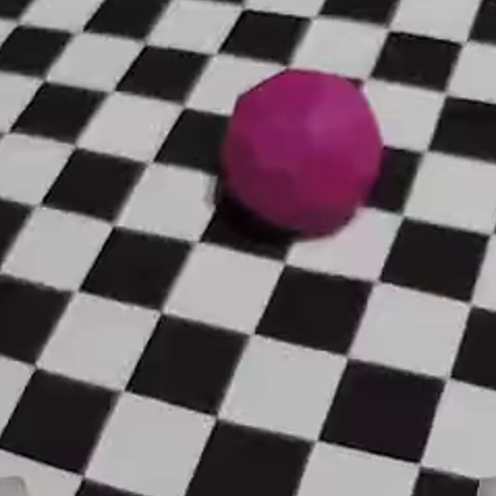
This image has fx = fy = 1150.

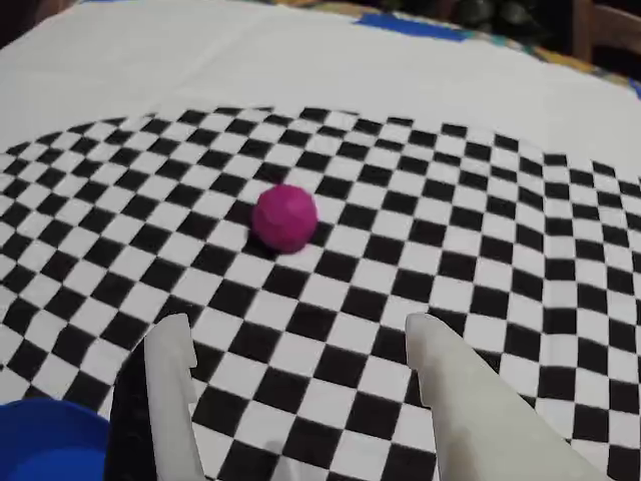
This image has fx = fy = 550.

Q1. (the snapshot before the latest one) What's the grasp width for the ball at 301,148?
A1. roughly 3.3 centimeters

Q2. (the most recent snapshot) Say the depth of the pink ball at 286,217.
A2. It's roughly 26.7 centimeters from the lens.

